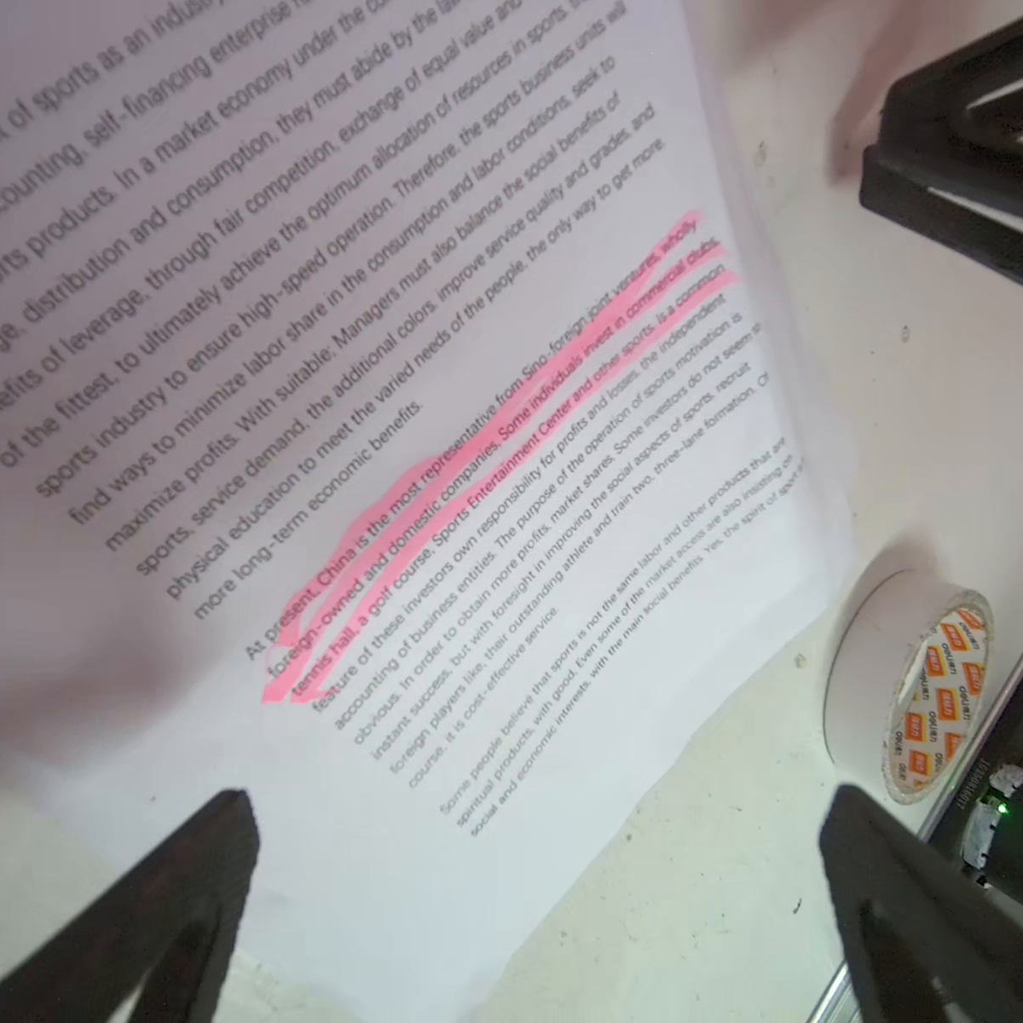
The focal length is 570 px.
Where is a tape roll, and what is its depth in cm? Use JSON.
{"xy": [913, 655], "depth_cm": 22.1}
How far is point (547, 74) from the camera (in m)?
0.12
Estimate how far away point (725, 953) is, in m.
0.24
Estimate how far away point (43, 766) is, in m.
0.10
